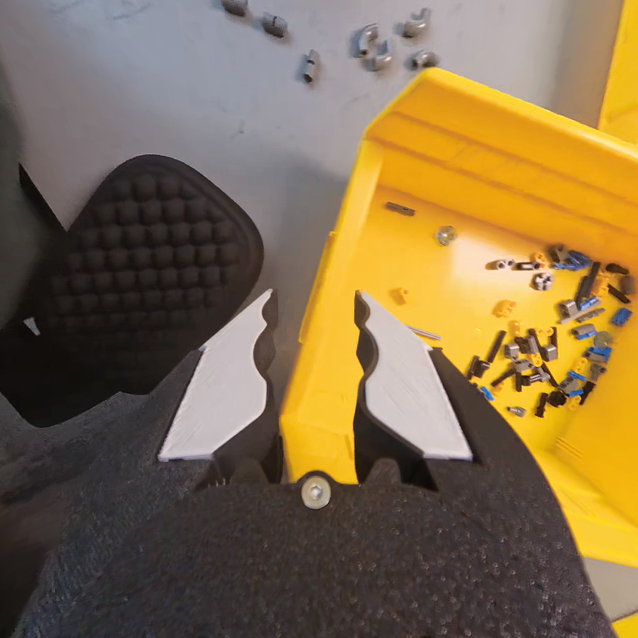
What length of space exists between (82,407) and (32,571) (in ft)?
4.643

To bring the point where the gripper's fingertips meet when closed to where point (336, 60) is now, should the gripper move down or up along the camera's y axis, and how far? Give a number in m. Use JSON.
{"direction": "up", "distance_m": 0.175}

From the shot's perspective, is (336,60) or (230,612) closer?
(230,612)

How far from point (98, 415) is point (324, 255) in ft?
3.794

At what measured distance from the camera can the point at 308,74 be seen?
0.625 ft

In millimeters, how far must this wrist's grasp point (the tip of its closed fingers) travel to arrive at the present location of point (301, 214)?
96

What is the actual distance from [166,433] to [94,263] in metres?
0.196

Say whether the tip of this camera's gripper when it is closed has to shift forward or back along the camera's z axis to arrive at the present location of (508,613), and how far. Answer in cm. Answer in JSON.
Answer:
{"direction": "back", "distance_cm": 11.4}

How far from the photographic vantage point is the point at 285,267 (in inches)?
8.85

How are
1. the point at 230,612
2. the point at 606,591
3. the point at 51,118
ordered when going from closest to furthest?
the point at 230,612, the point at 51,118, the point at 606,591

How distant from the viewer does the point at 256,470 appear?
58 mm

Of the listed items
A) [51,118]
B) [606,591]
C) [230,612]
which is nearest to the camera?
[230,612]

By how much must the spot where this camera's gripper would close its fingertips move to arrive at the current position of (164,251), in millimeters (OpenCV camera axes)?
(-114, -36, 46)

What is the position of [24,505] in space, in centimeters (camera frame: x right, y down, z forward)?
(-108.9, 69.0, 99.0)

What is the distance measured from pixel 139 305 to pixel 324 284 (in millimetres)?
146

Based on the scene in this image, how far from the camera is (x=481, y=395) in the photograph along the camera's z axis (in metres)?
0.077

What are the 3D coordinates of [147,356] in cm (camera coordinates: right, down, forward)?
(-13.7, 3.0, 21.4)

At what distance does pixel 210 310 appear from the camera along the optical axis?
0.686ft

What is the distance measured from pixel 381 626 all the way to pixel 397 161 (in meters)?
0.203

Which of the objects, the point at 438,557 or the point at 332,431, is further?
the point at 332,431

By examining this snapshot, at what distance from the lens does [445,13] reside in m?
0.193

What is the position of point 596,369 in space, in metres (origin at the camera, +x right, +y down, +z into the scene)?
(0.257, 0.047, 0.248)

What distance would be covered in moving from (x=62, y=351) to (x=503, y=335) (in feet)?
1.193

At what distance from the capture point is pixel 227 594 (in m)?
0.040

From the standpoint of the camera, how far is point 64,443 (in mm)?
956

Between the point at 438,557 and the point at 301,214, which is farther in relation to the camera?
the point at 301,214

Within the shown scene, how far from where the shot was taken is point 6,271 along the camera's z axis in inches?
8.50
